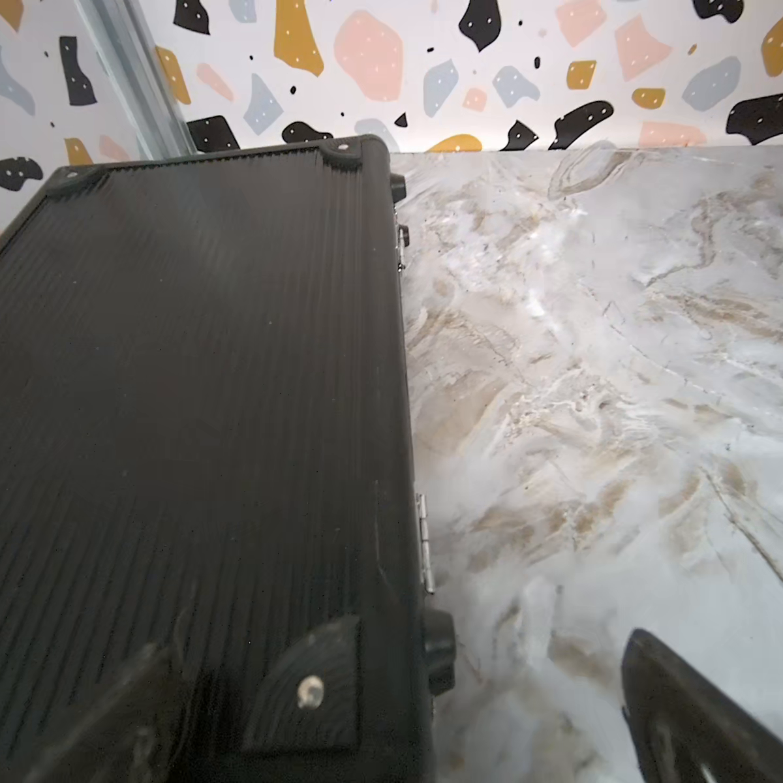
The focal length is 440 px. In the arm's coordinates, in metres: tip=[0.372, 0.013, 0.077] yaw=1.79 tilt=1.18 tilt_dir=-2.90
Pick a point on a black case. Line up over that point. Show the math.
Black case: pixel (121, 406)
Going straight down, the gripper lands at: (401, 657)
Offset right in the image ≈ -0.095 m
Offset up in the image ≈ 0.073 m
Image right, in the arm's axes = (cos(yaw), sin(yaw)) = (cos(1.79), sin(1.79)) = (-0.217, 0.976)
Image up, in the arm's axes = (-sin(yaw), cos(yaw)) = (-0.976, -0.217)
Move = offset right × image right + offset up × image up = -0.095 × (-0.217, 0.976) + 0.073 × (-0.976, -0.217) = (-0.051, -0.109) m
Target = tip + move = (0.372, 0.013) + (-0.051, -0.109) = (0.321, -0.096) m
Distance to move = √((-0.051)² + (-0.109)²) = 0.120 m
Already lined up (within 0.02 m)? 0.120 ≥ 0.02, so no
